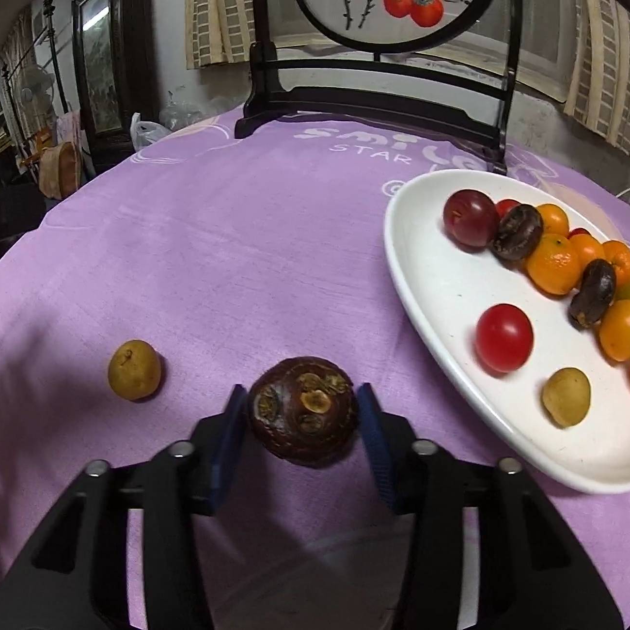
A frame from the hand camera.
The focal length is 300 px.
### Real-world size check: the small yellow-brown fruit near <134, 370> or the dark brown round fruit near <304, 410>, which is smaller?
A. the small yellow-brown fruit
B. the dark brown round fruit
A

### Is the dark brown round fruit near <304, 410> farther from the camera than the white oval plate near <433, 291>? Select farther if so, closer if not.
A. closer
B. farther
A

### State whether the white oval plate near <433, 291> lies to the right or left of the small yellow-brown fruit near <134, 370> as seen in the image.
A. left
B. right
B

